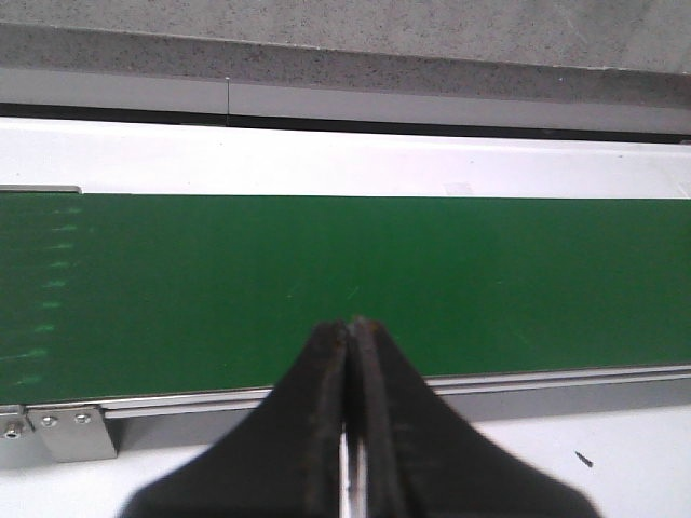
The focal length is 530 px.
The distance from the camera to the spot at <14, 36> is 17.0 inches.
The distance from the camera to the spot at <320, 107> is 21.2 inches.
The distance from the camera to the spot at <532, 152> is 23.1 inches.
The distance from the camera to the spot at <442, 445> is 2.8 inches.
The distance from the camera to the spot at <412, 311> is 13.1 inches.
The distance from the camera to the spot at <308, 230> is 14.4 inches.
